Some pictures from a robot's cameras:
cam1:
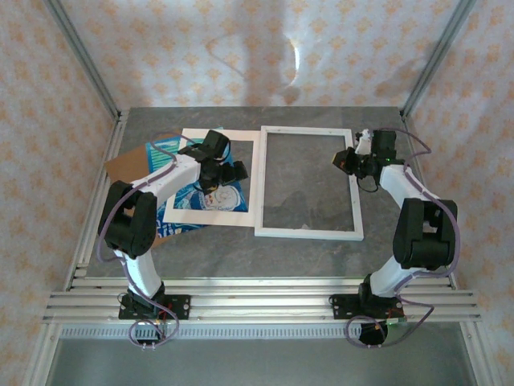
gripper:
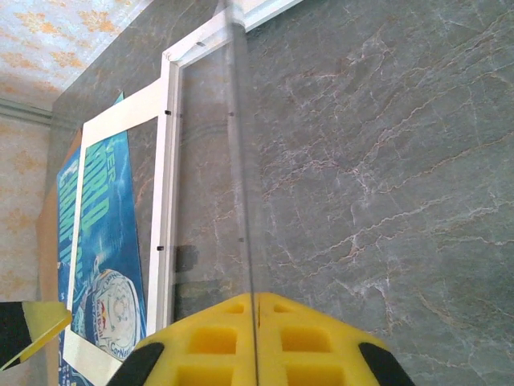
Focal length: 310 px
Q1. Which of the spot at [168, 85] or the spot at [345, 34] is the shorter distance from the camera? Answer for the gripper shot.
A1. The spot at [345, 34].

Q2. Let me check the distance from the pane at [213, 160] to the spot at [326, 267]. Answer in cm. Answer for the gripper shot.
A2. 15.4cm.

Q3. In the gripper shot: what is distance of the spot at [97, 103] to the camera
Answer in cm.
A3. 53.9cm.

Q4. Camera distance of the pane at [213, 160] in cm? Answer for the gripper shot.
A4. 30.9cm.

